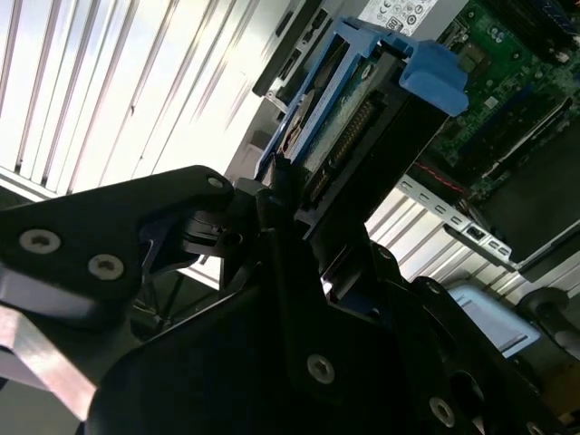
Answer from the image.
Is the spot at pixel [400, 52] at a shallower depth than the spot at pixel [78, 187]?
Yes

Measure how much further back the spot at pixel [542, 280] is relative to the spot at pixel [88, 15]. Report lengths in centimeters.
Around 18.1 cm

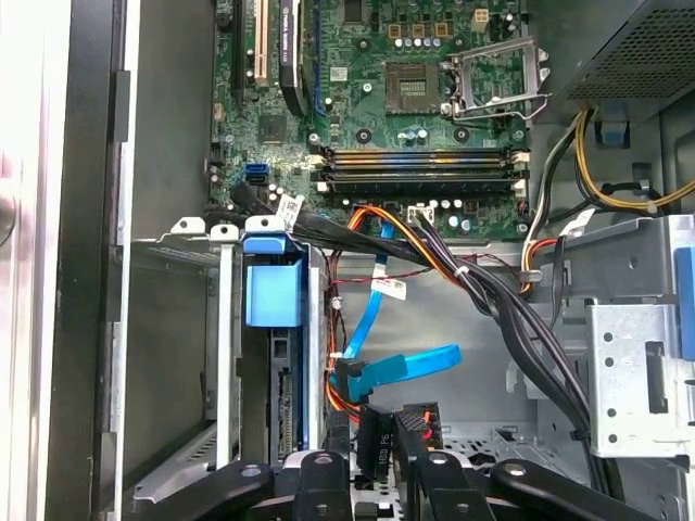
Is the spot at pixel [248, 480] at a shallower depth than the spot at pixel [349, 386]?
Yes

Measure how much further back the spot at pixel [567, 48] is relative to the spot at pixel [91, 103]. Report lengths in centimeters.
Around 9.9 cm

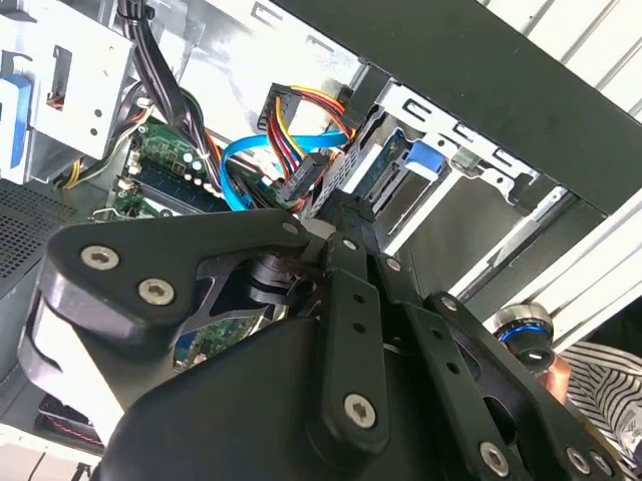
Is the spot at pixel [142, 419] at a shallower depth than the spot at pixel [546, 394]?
Yes

